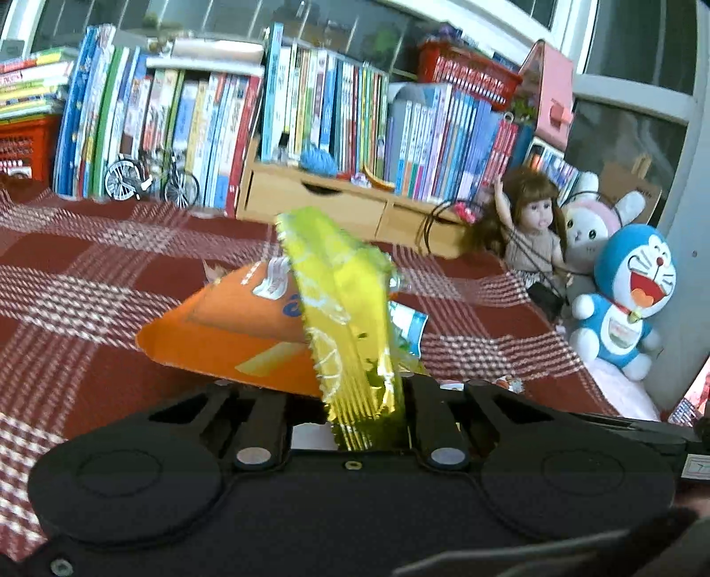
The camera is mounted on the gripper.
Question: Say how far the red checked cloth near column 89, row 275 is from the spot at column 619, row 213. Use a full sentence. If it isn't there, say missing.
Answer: A straight line from the red checked cloth near column 89, row 275 to the spot at column 619, row 213 would be 804 mm long.

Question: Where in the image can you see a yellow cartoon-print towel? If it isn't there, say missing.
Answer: missing

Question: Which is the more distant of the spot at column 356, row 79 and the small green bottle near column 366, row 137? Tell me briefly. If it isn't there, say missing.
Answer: missing

